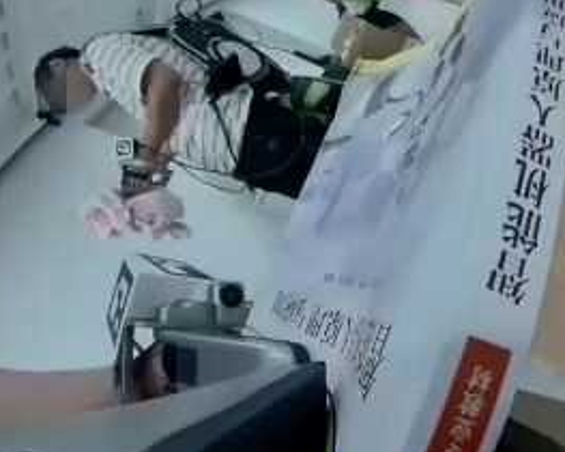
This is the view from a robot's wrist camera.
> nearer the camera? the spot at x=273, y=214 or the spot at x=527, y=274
spot at x=527, y=274
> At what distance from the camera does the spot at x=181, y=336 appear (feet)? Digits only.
0.6
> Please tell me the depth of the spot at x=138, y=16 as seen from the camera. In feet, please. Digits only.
10.0
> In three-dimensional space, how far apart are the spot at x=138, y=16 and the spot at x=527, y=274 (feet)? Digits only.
13.3
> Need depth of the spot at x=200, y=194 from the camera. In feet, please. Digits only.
8.1
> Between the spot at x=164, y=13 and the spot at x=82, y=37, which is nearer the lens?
spot at x=82, y=37
